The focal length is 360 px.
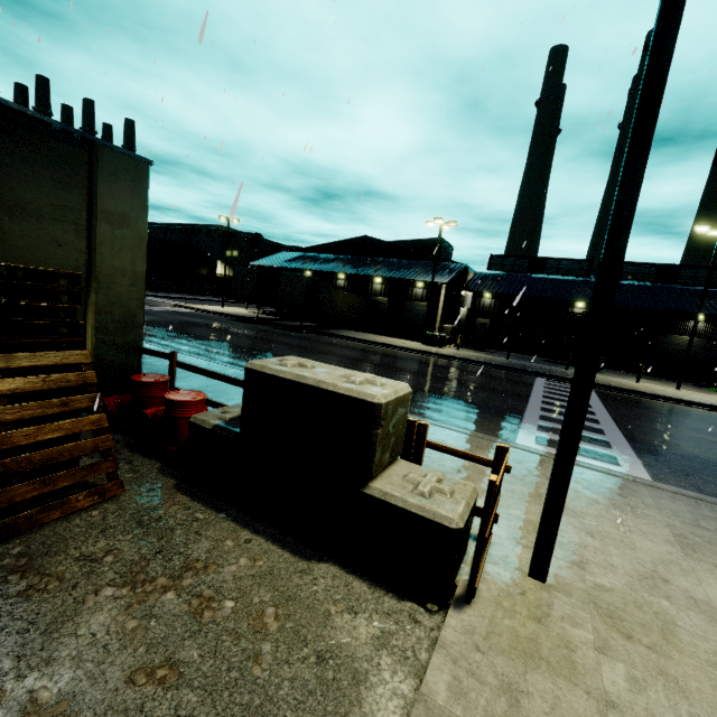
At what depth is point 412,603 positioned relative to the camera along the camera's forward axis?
11.9 ft

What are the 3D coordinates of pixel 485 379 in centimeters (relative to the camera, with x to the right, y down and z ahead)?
(652, 106, 1839)

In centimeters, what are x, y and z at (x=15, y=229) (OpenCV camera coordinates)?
(-544, -205, 568)

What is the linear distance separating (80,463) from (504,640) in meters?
5.95

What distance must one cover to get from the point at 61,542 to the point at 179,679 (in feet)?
7.19

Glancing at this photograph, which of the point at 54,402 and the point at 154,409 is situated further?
the point at 154,409

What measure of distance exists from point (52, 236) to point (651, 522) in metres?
10.8

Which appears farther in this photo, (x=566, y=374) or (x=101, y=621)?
(x=566, y=374)

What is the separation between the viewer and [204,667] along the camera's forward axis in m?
2.76

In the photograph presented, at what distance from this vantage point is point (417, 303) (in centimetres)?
3966

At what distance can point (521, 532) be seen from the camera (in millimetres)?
4844

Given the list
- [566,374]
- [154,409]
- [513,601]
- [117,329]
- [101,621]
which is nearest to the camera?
[101,621]

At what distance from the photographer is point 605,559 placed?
451 centimetres

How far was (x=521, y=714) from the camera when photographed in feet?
8.51

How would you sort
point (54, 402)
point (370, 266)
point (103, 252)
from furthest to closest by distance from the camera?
point (370, 266) > point (103, 252) > point (54, 402)

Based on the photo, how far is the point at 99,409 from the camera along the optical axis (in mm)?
4750

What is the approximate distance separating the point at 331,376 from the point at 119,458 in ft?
12.8

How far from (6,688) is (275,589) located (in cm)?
193

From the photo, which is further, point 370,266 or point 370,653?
point 370,266

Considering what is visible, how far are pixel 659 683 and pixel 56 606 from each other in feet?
16.8

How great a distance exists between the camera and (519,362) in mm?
25938

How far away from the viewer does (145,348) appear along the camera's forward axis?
7449mm

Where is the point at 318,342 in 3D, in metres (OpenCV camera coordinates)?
(-2.68, -1.10, 24.17)
